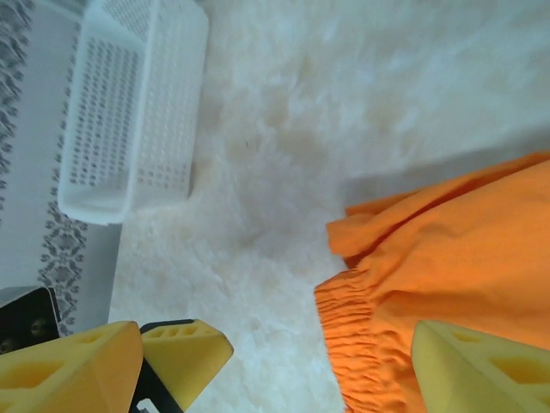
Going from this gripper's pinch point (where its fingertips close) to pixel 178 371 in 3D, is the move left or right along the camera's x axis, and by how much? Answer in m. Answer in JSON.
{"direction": "left", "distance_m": 0.062}

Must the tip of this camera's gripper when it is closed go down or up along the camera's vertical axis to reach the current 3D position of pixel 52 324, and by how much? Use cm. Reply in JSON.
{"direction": "down", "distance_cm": 3.1}

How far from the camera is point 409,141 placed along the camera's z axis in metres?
0.28

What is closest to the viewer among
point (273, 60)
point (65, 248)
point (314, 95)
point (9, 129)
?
point (314, 95)

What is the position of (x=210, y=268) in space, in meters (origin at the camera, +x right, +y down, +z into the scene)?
(-0.083, 0.076, 0.437)

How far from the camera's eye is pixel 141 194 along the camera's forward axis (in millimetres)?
400

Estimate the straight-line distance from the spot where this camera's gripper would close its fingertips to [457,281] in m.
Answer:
0.16

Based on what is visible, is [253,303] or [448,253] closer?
[448,253]

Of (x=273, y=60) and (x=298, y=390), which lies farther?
(x=273, y=60)

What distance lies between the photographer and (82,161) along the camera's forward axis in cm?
56.0

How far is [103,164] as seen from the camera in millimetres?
581

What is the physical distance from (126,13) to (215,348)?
21.39 inches

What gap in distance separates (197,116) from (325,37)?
0.22 metres

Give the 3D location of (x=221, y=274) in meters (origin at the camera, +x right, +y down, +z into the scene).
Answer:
(-0.067, 0.081, 0.423)

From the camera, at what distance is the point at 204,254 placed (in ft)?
1.48

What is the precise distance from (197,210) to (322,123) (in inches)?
8.65

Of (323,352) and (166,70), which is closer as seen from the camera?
(323,352)

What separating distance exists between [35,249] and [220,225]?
1.237ft

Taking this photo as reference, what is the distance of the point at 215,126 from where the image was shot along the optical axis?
462 millimetres

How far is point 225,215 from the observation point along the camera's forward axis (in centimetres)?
42.8

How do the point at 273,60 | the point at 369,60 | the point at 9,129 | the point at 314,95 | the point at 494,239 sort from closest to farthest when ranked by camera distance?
1. the point at 494,239
2. the point at 369,60
3. the point at 314,95
4. the point at 273,60
5. the point at 9,129

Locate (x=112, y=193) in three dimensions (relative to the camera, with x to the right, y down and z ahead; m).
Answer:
(-0.265, -0.028, 0.548)

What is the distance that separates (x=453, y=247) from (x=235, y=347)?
27.8cm

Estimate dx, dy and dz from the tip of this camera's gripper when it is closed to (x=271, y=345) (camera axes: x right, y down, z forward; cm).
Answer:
(-0.4, 10.8, 26.4)

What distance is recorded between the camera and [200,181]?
1.549 ft

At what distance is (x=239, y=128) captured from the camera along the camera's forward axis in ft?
1.41

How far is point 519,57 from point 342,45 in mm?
156
